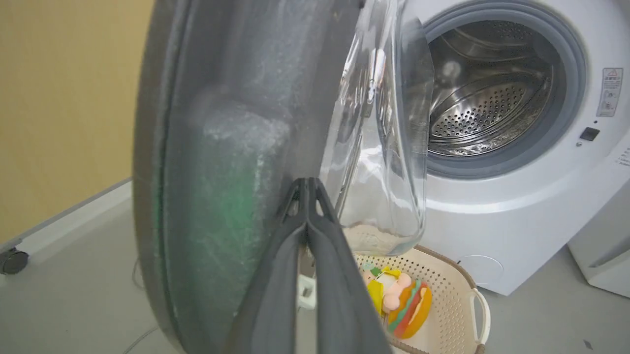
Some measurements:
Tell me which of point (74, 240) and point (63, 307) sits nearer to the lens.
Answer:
point (63, 307)
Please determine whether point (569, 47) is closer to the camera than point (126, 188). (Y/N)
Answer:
Y
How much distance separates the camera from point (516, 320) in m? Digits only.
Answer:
0.594
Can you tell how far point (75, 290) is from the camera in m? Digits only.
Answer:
0.560
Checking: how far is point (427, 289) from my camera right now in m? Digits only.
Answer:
0.546
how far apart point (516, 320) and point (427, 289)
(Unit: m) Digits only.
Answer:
0.297
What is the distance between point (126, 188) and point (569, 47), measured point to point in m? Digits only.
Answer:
1.200
